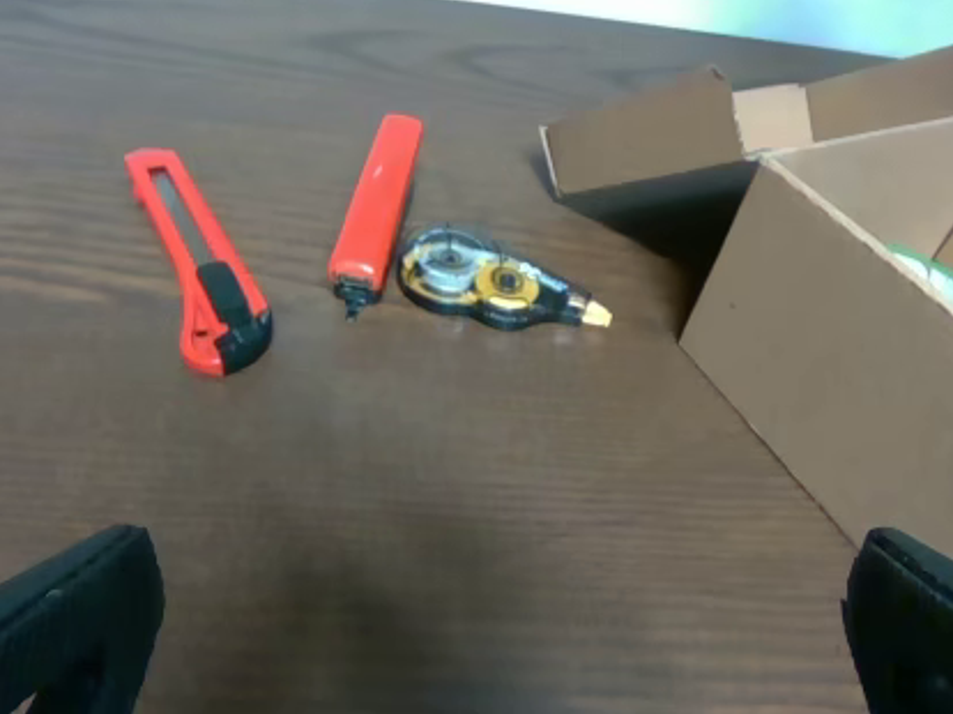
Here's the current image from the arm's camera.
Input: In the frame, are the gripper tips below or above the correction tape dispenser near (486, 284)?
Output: Below.
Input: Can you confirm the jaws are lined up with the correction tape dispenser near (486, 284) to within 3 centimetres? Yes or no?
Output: No.
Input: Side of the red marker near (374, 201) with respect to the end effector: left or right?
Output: Left.
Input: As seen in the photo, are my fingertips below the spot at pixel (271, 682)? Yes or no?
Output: No.
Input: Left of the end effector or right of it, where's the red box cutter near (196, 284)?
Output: Left.
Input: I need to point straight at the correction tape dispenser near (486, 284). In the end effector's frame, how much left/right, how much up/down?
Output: Left 0.5 centimetres and down 6.3 centimetres.
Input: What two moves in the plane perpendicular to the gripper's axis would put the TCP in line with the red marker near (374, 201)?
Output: Left 5.3 centimetres and down 2.8 centimetres.
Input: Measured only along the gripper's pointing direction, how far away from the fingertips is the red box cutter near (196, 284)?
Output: 20.2 centimetres.
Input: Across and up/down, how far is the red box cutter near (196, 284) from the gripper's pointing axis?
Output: Left 12.1 centimetres and down 5.2 centimetres.
